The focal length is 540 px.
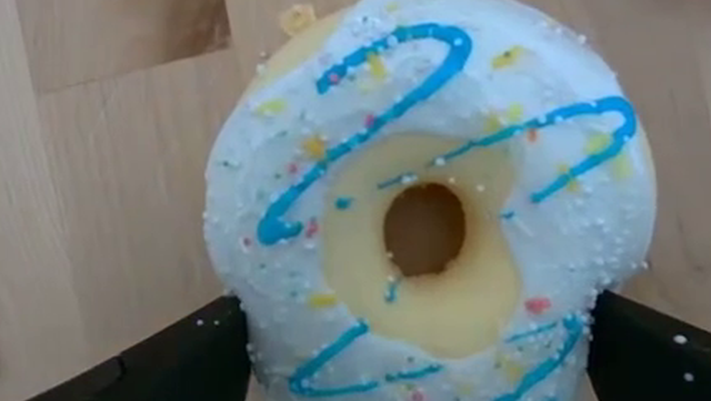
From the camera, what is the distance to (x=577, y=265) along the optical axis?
0.293 feet

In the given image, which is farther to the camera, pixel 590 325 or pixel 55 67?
pixel 55 67

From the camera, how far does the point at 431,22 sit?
0.282 feet

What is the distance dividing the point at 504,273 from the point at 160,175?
0.242 feet

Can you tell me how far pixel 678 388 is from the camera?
0.075 meters

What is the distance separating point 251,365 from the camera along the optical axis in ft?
0.324

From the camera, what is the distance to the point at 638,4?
104 millimetres

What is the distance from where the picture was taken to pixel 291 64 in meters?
0.090

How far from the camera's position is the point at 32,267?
4.72 inches

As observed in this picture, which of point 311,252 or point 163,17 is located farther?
point 163,17

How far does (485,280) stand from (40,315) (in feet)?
0.319

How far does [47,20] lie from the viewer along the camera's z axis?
120 millimetres

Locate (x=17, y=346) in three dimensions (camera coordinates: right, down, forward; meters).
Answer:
(-0.076, 0.033, 0.120)

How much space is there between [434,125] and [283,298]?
0.126 ft

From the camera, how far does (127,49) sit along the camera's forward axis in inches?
4.62

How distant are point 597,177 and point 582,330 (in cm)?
2.6

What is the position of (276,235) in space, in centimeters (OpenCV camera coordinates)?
(-1.3, 0.6, 9.0)

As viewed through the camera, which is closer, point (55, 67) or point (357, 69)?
point (357, 69)

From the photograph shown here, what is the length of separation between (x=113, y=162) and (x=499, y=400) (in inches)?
3.61

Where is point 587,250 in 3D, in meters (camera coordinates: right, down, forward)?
(0.039, 0.008, 0.089)

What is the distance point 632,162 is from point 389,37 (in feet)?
0.147
